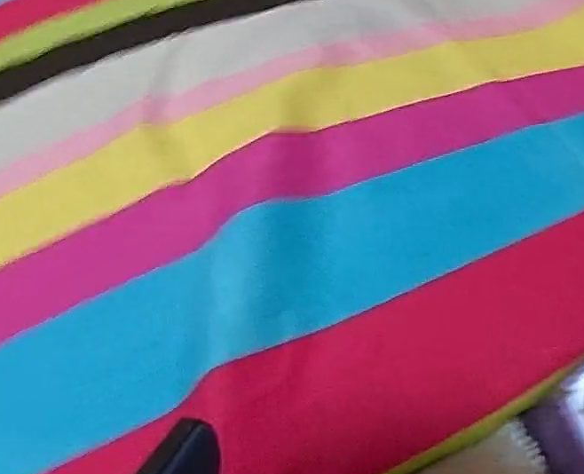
I'm trying to tell which is farther from the camera, the spot at (499, 247) or the spot at (556, 141).
The spot at (556, 141)
I'm trying to tell which is farther from the camera, the spot at (390, 294) or the spot at (3, 141).
The spot at (3, 141)
How far away from the viewer does the spot at (376, 337) sit? Measure in cm.
23.0 cm
The spot at (390, 294) and the spot at (556, 141): distance? Measure in cm.
14.9 cm
Can you estimate how far the spot at (376, 337) is from the spot at (3, 141)? Measure in cm.
25.4 cm
If you measured straight from the spot at (18, 304) to the spot at (499, 247) with a ruler, what would you get? Measure in cm.
24.0 cm
Looking at this photo, what's the depth of the spot at (18, 304)? Measure in cm.
24.4 cm
The spot at (62, 412) is how far from the camera? Measure in cm.
21.6 cm
